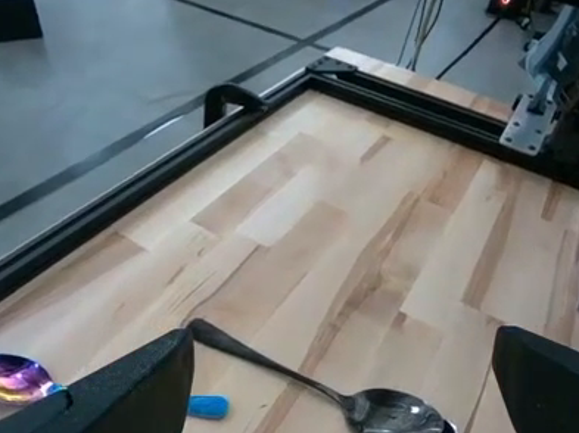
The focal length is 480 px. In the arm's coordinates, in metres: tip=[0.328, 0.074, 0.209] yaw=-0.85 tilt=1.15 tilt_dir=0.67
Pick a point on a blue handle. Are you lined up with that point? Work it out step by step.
Blue handle: pixel (206, 405)
Going straight down, the gripper lands: below the picture
Error right in the picture ≈ -0.052 m
Error up in the picture ≈ 0.103 m
Picture right, in the arm's axes = (cos(yaw), sin(yaw)) = (cos(-0.85), sin(-0.85)) = (0.660, -0.751)
Picture up, in the arm's axes = (-sin(yaw), cos(yaw)) = (0.751, 0.660)
Move = error right × picture right + error up × picture up = -0.052 × (0.660, -0.751) + 0.103 × (0.751, 0.660) = (0.043, 0.107) m
New position = tip + move = (0.328, 0.074) + (0.043, 0.107) = (0.371, 0.181) m
Length of the move = √(0.043² + 0.107²) = 0.115 m
Lined up (within 0.02 m)? 0.115 ≥ 0.02, so no
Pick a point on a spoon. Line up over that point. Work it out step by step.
Spoon: pixel (391, 416)
Going straight down, the gripper lands: below the picture
Error right in the picture ≈ 0.075 m
Error up in the picture ≈ 0.096 m
Picture right, in the arm's axes = (cos(yaw), sin(yaw)) = (cos(-0.85), sin(-0.85)) = (0.660, -0.751)
Picture up, in the arm's axes = (-sin(yaw), cos(yaw)) = (0.751, 0.660)
Move = error right × picture right + error up × picture up = 0.075 × (0.660, -0.751) + 0.096 × (0.751, 0.660) = (0.122, 0.007) m
New position = tip + move = (0.328, 0.074) + (0.122, 0.007) = (0.450, 0.081) m
Length of the move = √(0.122² + 0.007²) = 0.122 m
Lined up before moving (within 0.02 m)? 0.122 ≥ 0.02, so no
